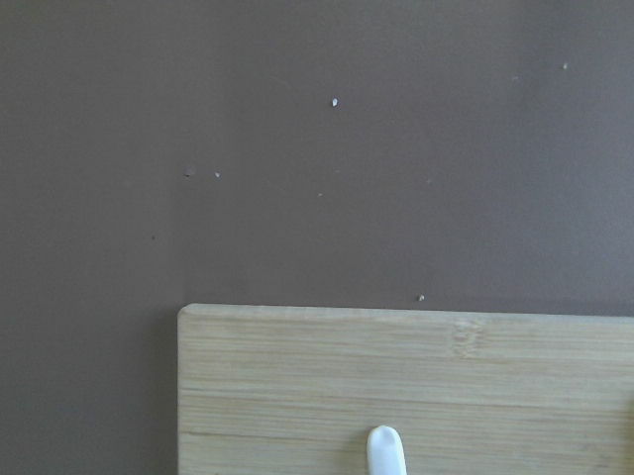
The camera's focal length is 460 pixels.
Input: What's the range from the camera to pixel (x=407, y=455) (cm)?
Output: About 22.5 cm
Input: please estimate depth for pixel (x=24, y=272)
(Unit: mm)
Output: About 258 mm
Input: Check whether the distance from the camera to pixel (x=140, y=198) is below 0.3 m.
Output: Yes
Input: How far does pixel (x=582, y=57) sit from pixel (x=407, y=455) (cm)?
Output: About 21.4 cm
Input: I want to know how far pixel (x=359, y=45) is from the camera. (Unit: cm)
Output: About 23.5 cm
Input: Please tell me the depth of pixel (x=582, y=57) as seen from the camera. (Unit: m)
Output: About 0.225 m
